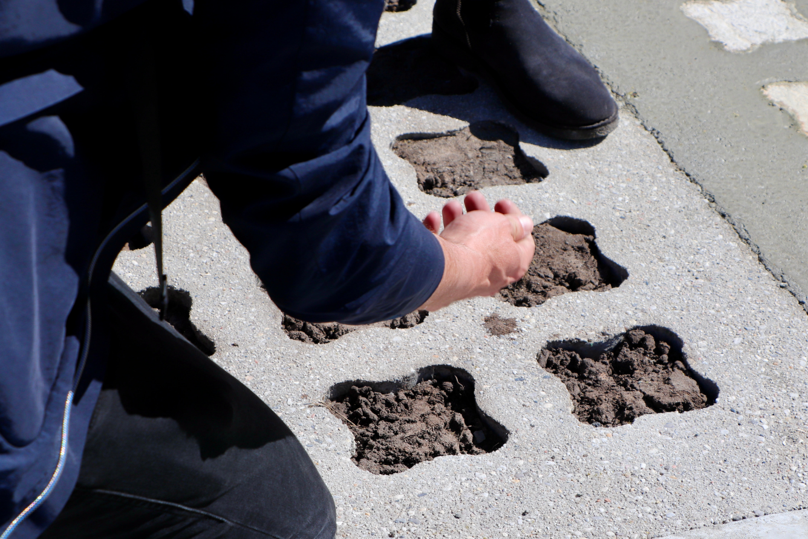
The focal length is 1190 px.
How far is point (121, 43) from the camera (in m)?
0.964
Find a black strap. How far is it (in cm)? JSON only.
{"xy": [150, 152], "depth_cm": 100.5}
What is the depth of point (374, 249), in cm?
109.0
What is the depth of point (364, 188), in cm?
105.4
